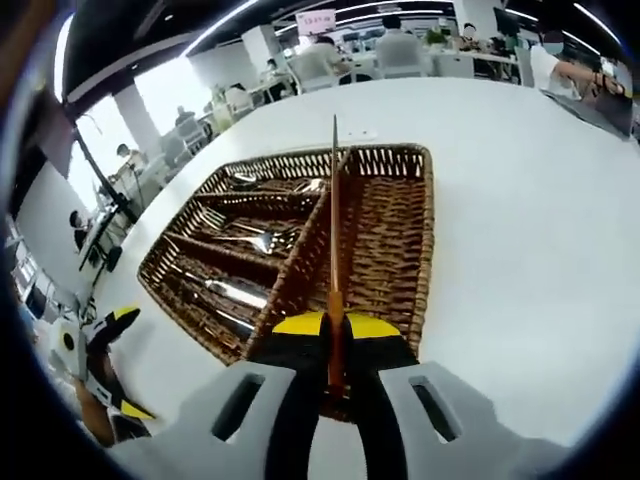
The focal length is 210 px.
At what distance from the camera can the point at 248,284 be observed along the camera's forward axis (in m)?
0.21

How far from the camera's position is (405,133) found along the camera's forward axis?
34.6 centimetres

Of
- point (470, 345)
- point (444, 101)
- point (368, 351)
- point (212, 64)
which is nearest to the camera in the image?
point (368, 351)

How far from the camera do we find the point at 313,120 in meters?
0.52

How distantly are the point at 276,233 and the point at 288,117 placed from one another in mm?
526

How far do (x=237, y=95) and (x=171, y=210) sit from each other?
3.20m

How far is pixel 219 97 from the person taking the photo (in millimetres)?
2817

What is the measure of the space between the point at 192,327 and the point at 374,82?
0.96 meters

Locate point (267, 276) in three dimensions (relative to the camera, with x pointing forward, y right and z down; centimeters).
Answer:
(18.4, -5.9, 4.9)

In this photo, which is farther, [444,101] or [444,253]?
[444,101]

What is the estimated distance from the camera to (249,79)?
382.3 centimetres

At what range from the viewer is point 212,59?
2990 millimetres

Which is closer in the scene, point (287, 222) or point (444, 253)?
point (444, 253)

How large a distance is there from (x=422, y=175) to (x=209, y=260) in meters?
0.28

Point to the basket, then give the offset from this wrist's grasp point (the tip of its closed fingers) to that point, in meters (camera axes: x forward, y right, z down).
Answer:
(399, 231), offset (0.072, 0.055, -0.047)

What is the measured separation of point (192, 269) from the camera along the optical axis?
0.803 feet

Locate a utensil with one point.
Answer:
(334, 240)

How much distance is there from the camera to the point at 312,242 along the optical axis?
181 mm

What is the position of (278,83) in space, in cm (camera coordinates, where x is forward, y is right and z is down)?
(310.8, -94.4, -250.3)
